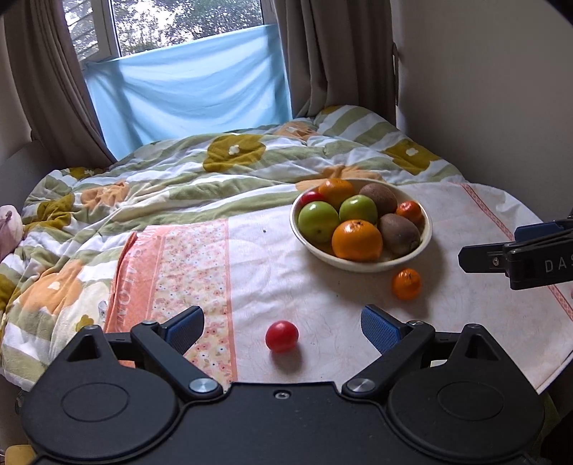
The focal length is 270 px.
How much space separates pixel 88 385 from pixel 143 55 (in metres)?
1.692

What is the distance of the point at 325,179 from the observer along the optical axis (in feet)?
2.798

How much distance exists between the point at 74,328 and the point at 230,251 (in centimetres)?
51.7

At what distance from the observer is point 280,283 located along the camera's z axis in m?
0.328

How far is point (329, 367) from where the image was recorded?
242mm

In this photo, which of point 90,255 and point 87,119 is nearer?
point 90,255

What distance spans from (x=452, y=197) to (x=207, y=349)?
1.572 feet

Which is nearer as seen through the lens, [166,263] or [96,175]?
[166,263]

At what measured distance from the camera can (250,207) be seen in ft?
2.510

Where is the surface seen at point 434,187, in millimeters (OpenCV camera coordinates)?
(294, -117, 452)

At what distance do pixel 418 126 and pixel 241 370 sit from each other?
4.712ft

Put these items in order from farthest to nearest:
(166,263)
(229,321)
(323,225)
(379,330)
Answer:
(166,263), (323,225), (229,321), (379,330)

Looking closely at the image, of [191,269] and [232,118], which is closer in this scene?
[191,269]

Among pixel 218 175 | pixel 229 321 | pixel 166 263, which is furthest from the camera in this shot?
pixel 218 175

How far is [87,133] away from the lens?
43.91 inches

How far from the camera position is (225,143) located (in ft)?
3.391

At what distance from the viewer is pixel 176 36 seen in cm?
106.4

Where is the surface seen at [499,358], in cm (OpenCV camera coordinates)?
(7.4, 3.8, 6.3)

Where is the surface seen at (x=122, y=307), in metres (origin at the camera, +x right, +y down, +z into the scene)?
(-0.220, 0.082, 0.315)

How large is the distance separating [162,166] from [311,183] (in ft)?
2.212

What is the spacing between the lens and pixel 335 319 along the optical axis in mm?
282

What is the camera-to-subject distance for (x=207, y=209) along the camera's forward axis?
2.676ft

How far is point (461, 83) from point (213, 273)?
1.195 metres
